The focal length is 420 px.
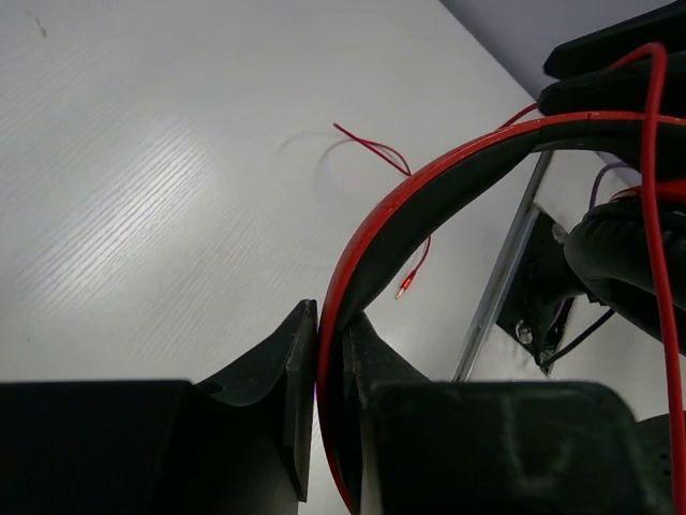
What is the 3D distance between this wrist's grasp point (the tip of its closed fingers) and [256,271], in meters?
0.254

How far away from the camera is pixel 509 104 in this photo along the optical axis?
0.626m

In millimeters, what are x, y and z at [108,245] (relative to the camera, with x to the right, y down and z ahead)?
(-194, -15, 340)

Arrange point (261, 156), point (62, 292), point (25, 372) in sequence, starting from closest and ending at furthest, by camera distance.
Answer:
point (25, 372)
point (62, 292)
point (261, 156)

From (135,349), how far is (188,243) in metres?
0.098

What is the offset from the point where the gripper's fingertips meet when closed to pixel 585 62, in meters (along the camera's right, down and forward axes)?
(0.109, -0.103, 0.029)

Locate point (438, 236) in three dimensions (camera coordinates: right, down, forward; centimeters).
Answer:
(11.1, -3.2, 50.2)

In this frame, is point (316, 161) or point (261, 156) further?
point (316, 161)

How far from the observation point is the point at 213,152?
40.0 centimetres

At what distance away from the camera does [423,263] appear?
482 mm

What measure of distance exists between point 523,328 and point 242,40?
1.527 ft

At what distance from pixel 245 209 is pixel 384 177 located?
17.1 cm

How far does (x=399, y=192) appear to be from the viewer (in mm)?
118

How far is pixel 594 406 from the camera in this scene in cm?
3.3

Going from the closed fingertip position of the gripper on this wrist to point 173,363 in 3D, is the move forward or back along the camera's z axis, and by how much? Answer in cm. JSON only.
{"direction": "forward", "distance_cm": 19.1}

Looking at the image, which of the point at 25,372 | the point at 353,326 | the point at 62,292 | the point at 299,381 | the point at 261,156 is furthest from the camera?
the point at 261,156

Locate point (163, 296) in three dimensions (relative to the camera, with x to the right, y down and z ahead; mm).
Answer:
(-153, 28, 350)

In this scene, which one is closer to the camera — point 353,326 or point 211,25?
point 353,326

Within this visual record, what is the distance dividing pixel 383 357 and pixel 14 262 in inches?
13.19

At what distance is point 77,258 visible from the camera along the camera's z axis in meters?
0.328

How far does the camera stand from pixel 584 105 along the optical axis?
0.510ft

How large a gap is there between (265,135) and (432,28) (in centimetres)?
33.1

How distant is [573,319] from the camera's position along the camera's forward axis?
575 millimetres

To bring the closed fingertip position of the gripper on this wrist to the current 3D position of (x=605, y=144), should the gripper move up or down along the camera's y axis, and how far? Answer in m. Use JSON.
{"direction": "up", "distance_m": 0.053}

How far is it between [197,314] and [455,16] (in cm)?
57.7

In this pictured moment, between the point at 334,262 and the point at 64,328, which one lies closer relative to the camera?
the point at 64,328

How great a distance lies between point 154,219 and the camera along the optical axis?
36.2 cm
